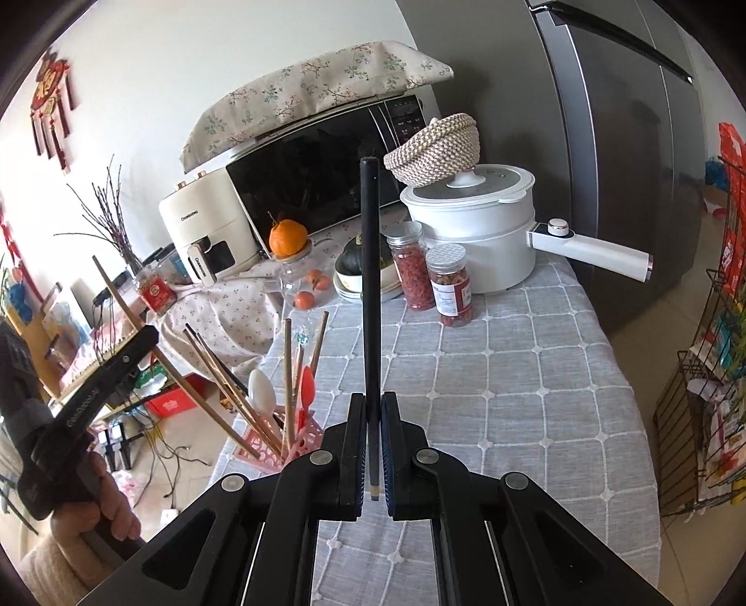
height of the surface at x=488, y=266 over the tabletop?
about 2.6 inches
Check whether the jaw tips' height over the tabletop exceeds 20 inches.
no
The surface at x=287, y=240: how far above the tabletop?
about 6.5 inches
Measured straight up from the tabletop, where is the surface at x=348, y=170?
about 9.1 inches
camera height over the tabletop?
about 12.3 inches
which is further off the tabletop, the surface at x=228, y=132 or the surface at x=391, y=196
the surface at x=228, y=132
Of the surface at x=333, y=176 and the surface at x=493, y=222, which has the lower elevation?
the surface at x=493, y=222
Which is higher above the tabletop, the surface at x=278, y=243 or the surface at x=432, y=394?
the surface at x=278, y=243
